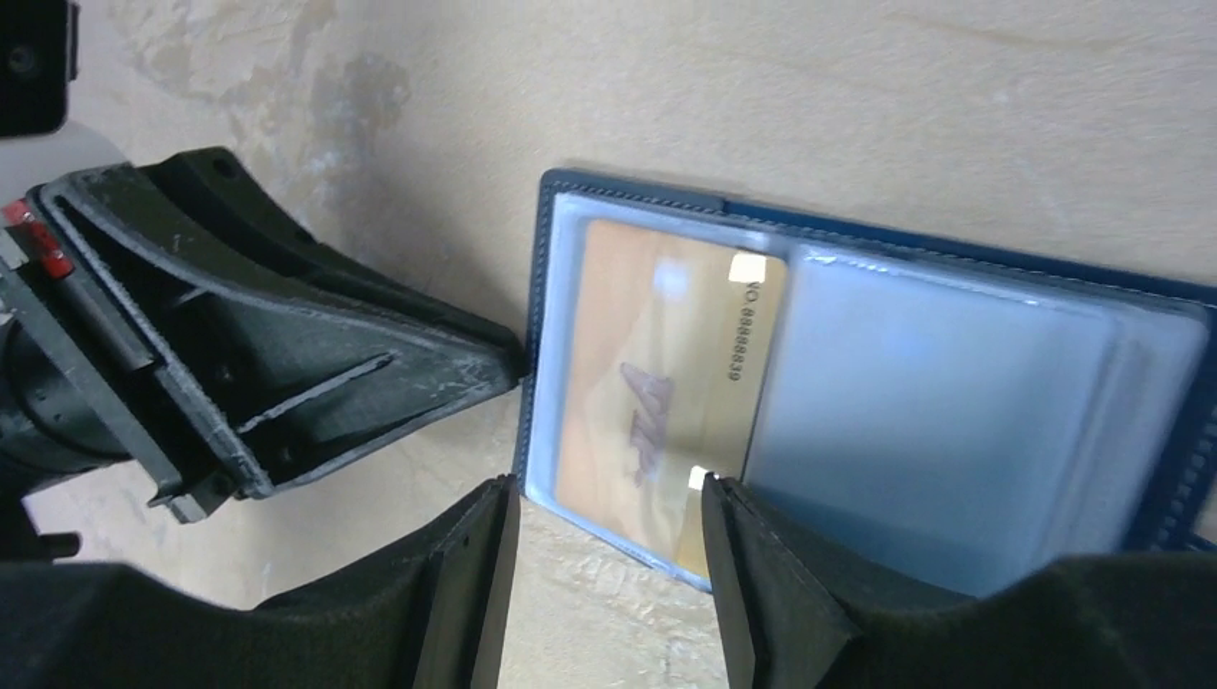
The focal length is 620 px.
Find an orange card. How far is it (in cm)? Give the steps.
Location: (647, 361)
Edges: (568, 377), (753, 420)
Size in pixels = sqrt((753 - 568)^2 + (420 - 377)^2) = 190 px
Real size: about 5.4 cm
Distance = focal length * real size / size in pixels = 620 * 5.4 / 190 = 17.6 cm
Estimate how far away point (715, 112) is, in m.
0.152
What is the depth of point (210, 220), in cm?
18.9
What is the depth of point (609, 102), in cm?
16.8
